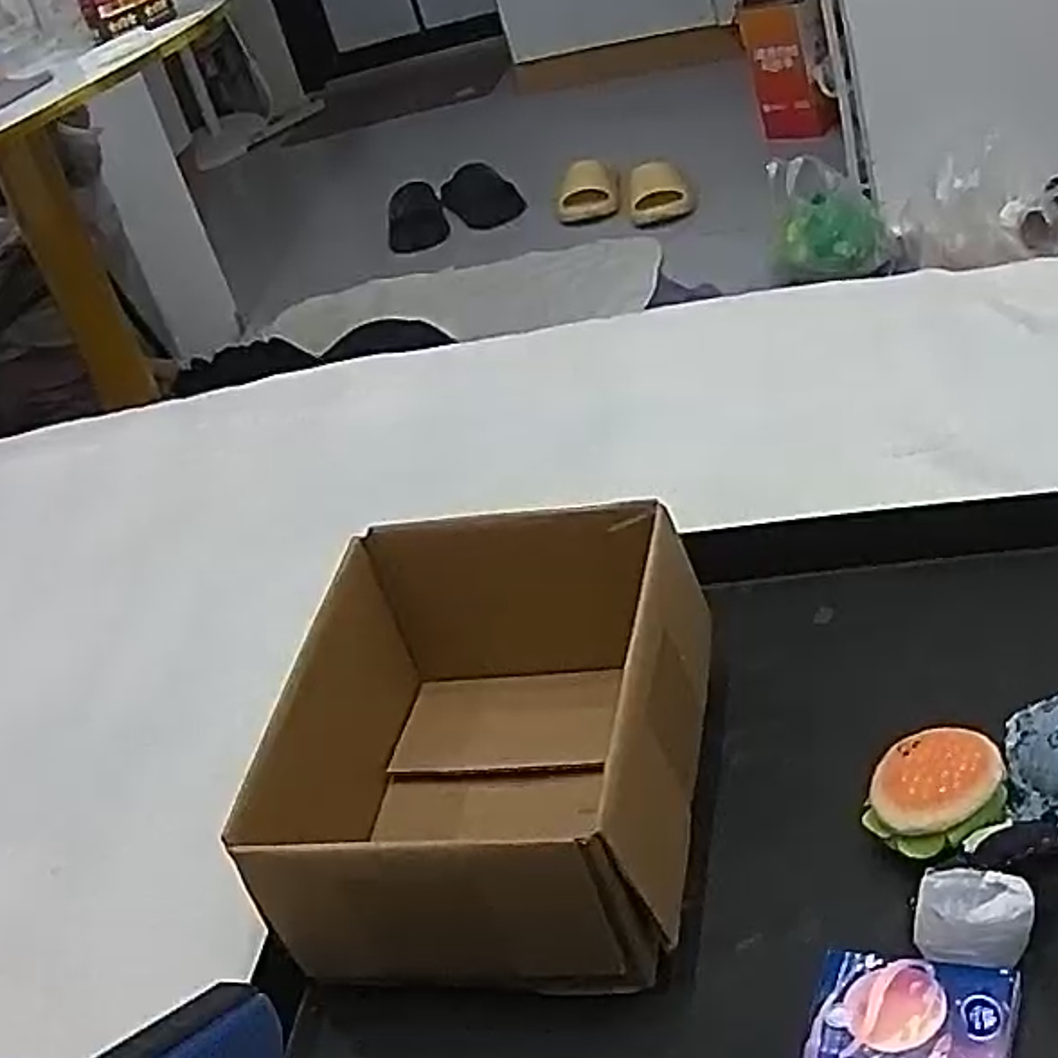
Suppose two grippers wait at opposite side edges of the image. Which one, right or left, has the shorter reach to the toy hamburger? right
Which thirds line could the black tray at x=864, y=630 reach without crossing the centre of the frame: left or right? right
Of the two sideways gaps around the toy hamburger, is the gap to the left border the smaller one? no
